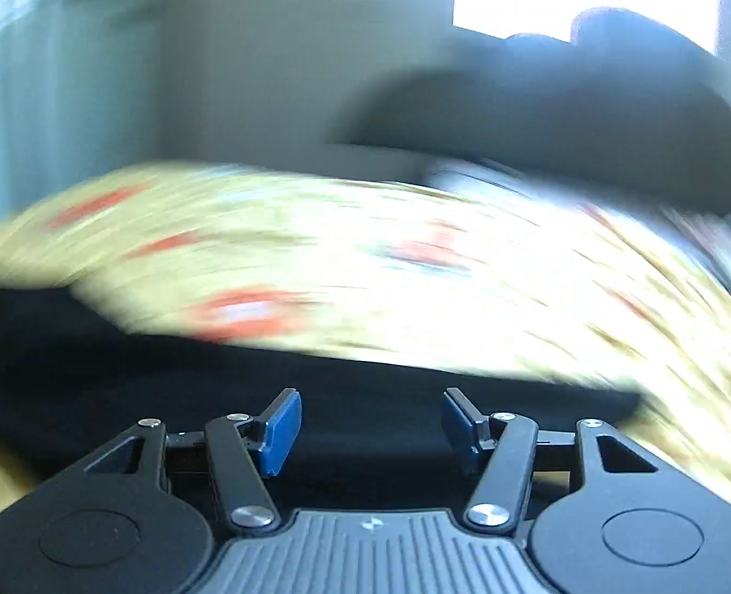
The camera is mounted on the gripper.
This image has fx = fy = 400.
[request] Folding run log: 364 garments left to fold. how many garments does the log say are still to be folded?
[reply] The log says 364 garments are left to fold.
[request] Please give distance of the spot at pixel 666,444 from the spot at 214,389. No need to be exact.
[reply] 0.32 m
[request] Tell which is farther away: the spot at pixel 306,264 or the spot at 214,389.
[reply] The spot at pixel 306,264
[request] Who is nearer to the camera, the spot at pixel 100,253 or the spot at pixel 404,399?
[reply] The spot at pixel 404,399
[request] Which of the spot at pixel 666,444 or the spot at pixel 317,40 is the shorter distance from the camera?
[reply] The spot at pixel 666,444
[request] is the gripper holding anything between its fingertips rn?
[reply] No, nothing's gripped.
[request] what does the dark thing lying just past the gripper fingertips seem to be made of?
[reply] It looks like soft black fabric, though it's blurred.
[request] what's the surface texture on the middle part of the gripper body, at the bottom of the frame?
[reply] It has parallel raised ridges running along it.
